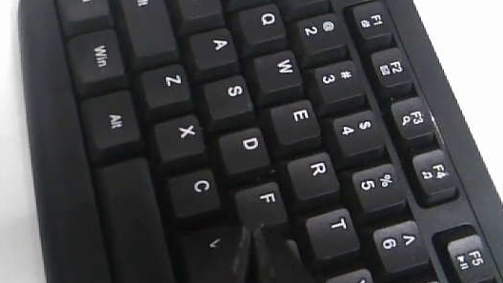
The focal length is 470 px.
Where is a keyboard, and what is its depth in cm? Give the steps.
Position in the image: (217, 89)
Edges: (33, 172), (487, 172)
Apparent size = 487 − 33 = 454 px
Real size ≈ 15.0 cm
Distance = focal length × real size ÷ apparent size = 470 × 15.0 ÷ 454 = 15.5 cm
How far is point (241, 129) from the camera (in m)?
0.156
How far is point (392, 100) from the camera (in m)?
0.159
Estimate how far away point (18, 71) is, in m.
0.176
